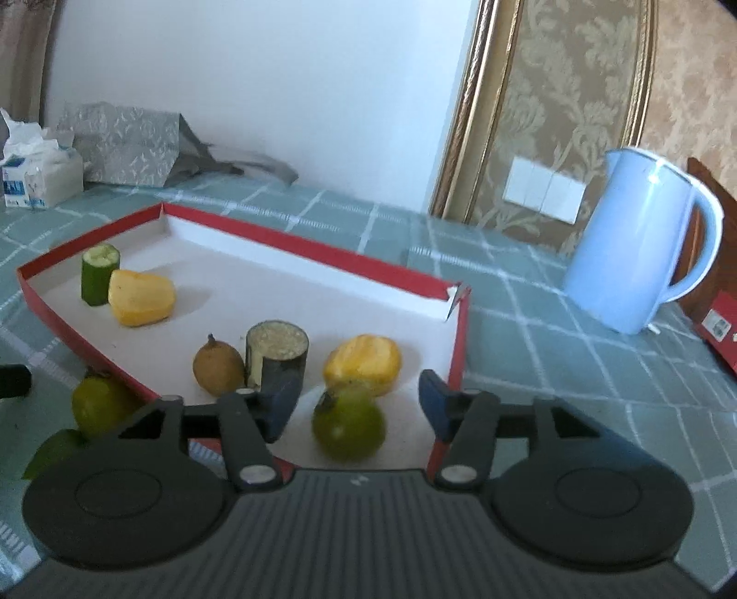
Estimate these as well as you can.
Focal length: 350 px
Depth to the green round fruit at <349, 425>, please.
146 mm.
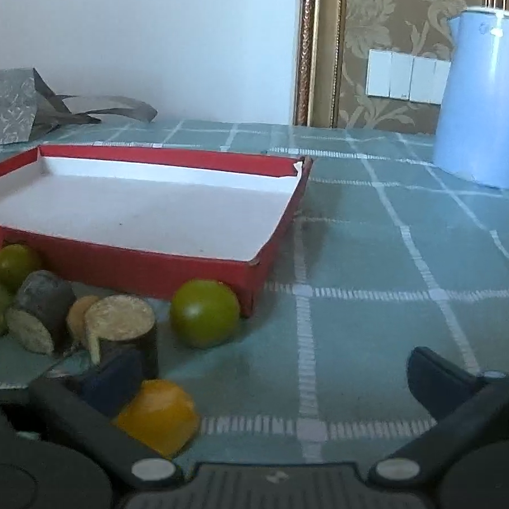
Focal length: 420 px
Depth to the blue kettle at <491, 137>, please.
471 mm.
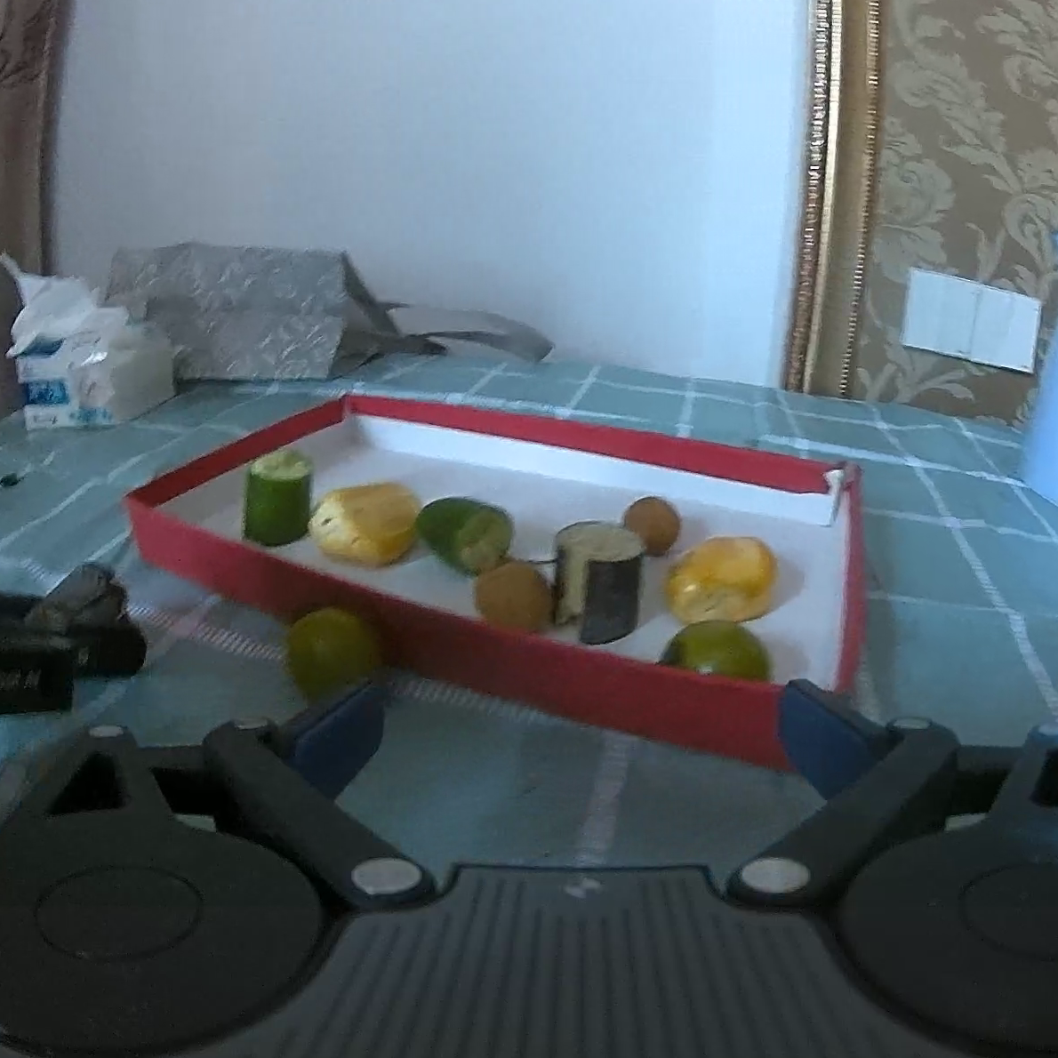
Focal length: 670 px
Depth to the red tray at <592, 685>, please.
198 mm.
